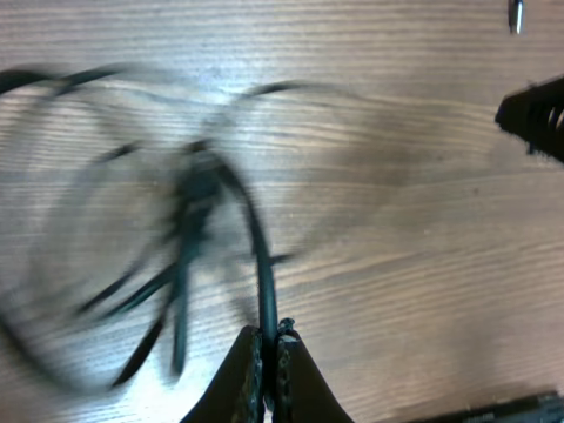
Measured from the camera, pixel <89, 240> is 32 cm away.
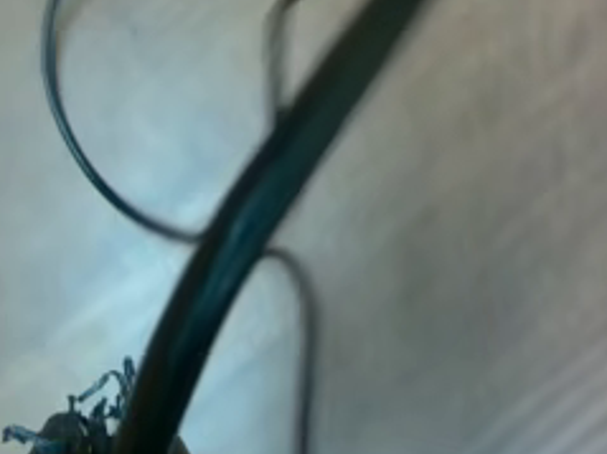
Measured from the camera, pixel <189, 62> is 41 cm away.
